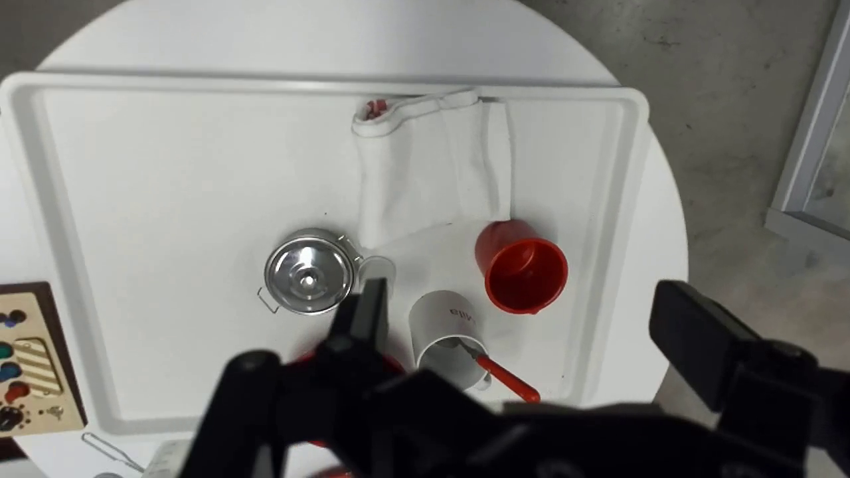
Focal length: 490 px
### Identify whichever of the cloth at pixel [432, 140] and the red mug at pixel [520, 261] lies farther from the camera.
red mug

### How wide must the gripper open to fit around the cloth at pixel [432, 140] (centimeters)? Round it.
17

